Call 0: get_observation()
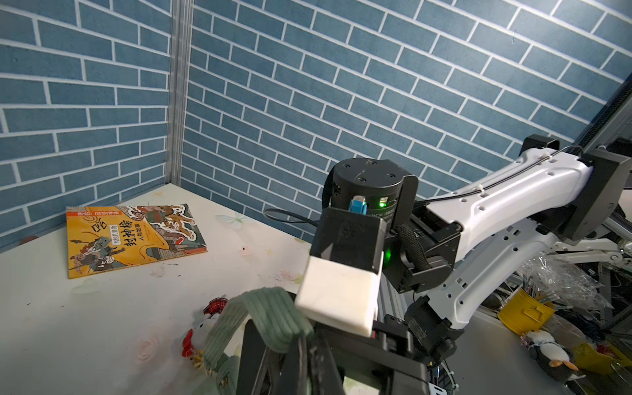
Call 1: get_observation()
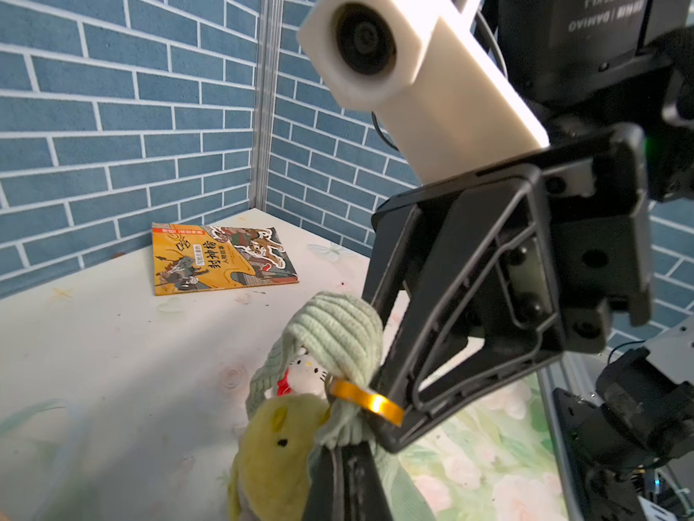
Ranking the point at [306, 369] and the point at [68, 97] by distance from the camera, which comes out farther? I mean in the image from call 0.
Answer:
The point at [68, 97].
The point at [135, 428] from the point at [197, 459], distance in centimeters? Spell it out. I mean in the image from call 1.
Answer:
Seven centimetres.
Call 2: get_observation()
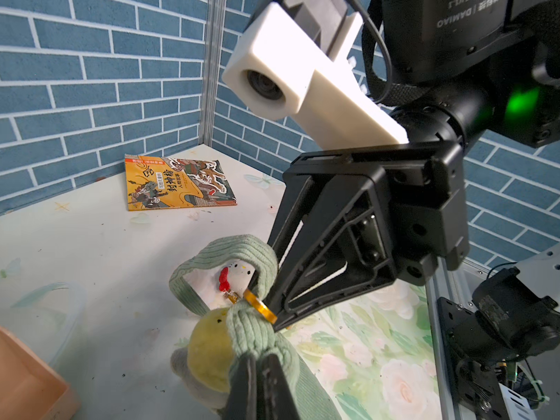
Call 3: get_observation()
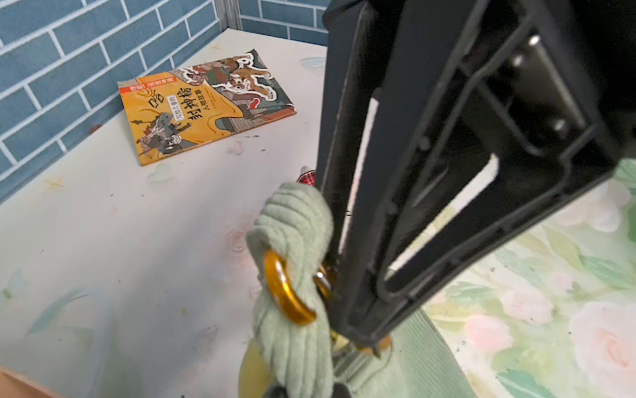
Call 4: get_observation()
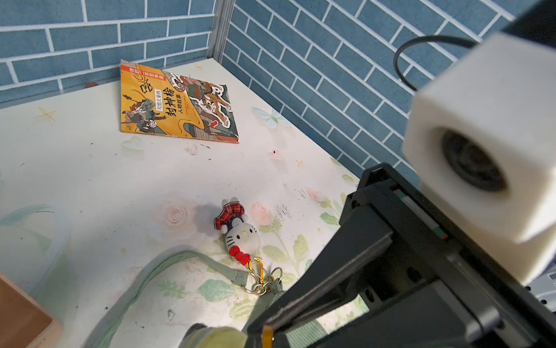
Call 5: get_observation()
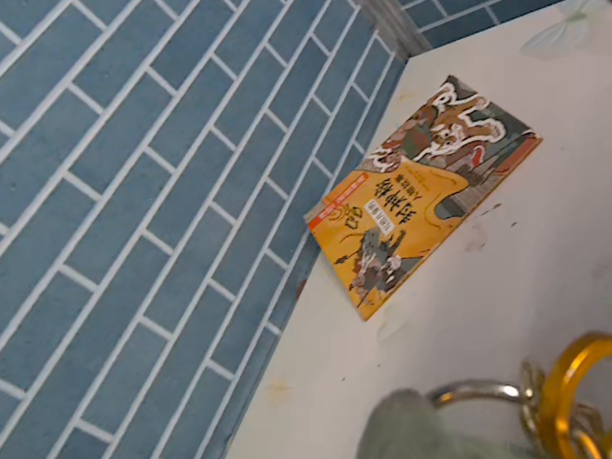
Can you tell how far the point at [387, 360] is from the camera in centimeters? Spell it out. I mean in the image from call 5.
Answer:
Fifty centimetres.
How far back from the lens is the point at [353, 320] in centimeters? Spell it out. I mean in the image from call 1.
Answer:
Eight centimetres.
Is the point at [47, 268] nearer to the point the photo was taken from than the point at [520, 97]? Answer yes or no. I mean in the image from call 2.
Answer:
No.
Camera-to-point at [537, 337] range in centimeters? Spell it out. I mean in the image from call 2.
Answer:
Thirty-two centimetres.
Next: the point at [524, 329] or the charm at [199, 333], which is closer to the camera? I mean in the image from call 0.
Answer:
The charm at [199, 333].
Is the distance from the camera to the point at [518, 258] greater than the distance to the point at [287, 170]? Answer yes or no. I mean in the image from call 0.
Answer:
No.
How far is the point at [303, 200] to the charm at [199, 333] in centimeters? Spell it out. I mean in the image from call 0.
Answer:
Forty-four centimetres.
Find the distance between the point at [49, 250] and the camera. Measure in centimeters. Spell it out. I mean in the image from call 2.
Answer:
Thirty-two centimetres.
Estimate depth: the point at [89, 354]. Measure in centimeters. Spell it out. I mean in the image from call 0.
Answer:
Thirty centimetres.
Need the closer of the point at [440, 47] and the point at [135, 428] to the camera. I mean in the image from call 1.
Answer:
The point at [440, 47].
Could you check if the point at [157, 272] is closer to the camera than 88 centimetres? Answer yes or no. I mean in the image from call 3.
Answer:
Yes.
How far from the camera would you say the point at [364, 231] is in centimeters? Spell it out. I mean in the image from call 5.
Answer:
Sixty-one centimetres.
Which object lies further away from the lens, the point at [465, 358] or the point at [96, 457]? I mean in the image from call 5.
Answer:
The point at [96, 457].
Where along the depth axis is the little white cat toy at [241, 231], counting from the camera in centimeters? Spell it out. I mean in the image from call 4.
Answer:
Thirty-seven centimetres.
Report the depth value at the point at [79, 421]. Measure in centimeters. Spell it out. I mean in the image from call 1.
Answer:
Twenty-seven centimetres.
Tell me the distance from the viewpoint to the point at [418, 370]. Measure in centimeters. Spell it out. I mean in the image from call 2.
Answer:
Thirty-six centimetres.
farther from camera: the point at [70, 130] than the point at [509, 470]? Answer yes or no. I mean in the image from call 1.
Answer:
Yes.
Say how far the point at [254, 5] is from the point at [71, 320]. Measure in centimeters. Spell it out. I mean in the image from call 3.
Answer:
Sixty-three centimetres.
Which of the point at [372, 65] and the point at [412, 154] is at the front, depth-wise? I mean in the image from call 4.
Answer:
The point at [412, 154].
